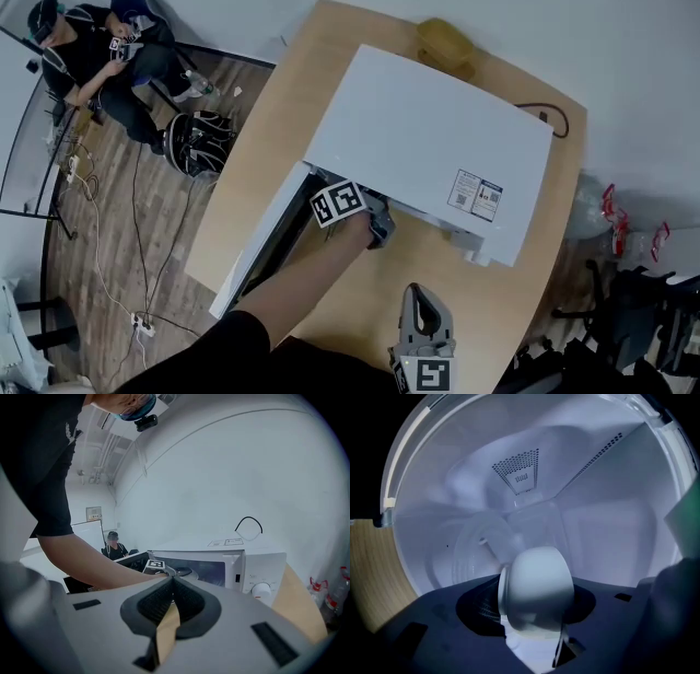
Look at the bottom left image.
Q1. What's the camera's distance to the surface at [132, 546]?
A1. ~1726 mm

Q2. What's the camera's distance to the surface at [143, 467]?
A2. ~1053 mm

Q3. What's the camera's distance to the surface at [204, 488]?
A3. ~638 mm

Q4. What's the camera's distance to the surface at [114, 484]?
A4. ~1939 mm

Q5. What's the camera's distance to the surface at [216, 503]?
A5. ~608 mm

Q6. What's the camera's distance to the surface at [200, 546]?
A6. ~230 mm

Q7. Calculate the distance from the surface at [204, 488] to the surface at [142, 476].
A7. ~1043 mm

